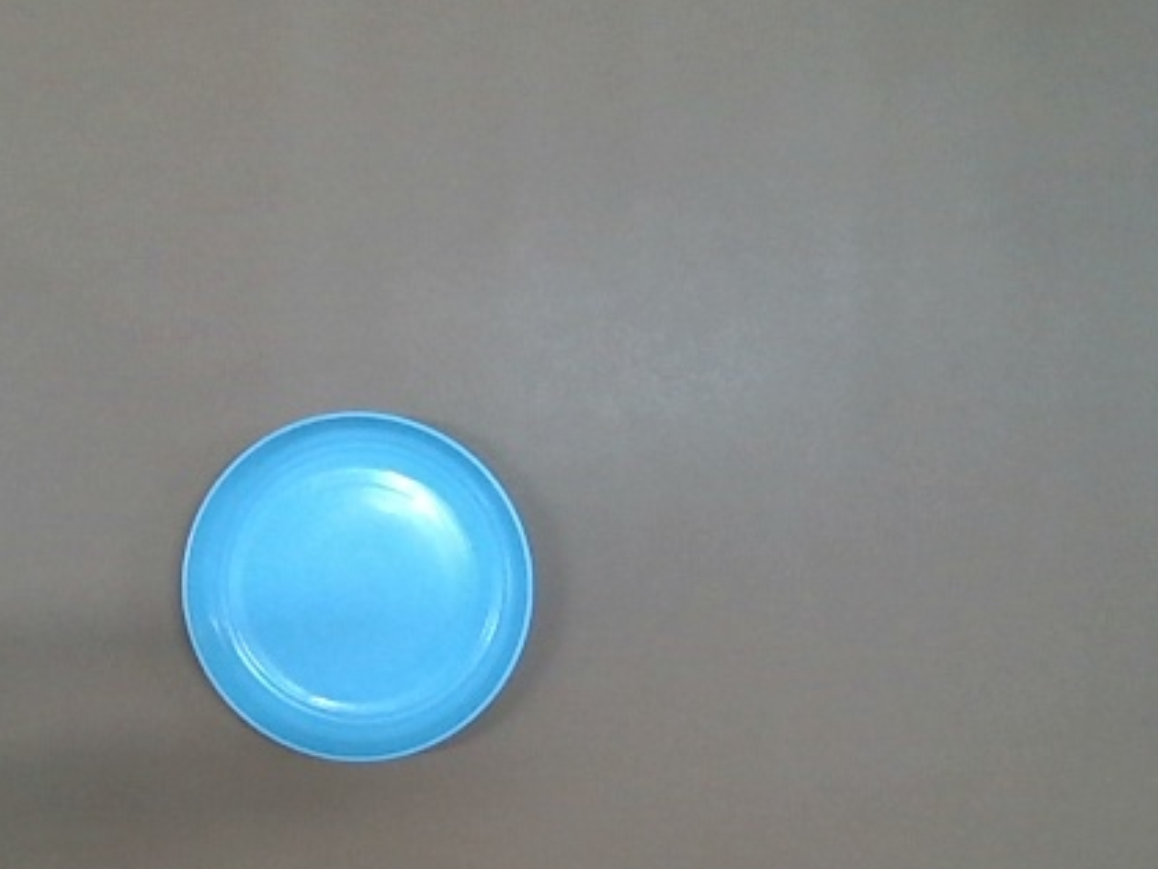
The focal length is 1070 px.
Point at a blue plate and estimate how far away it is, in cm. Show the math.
Position in the image: (357, 588)
Opposite edges: (279, 430), (436, 743)
Apparent span = √((436 - 279)² + (743 - 430)²) = 350 px
Physical span ≈ 19.8 cm
Distance from the camera = focal length · physical span / apparent span = 1070 · 19.8 / 350 = 60.5 cm
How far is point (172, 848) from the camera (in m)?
0.641
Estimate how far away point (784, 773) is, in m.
0.629
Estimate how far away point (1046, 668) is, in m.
0.619
